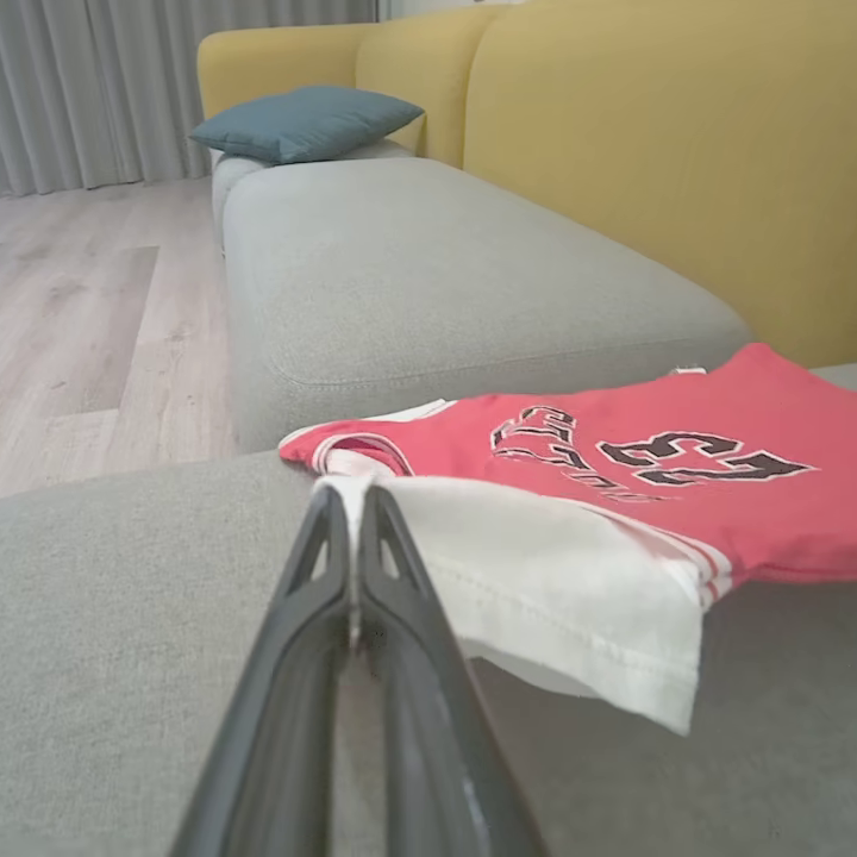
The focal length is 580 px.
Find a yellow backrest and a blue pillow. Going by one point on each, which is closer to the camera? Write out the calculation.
Yellow backrest: pixel (830, 150), depth ≈ 56.0 cm
Blue pillow: pixel (311, 123), depth ≈ 146.7 cm
Compare the depths: 56.0 < 146.7
Closer: yellow backrest
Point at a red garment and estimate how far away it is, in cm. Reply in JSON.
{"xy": [692, 454], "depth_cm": 32.3}
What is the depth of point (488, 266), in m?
0.691
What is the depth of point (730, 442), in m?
0.331
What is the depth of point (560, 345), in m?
0.581
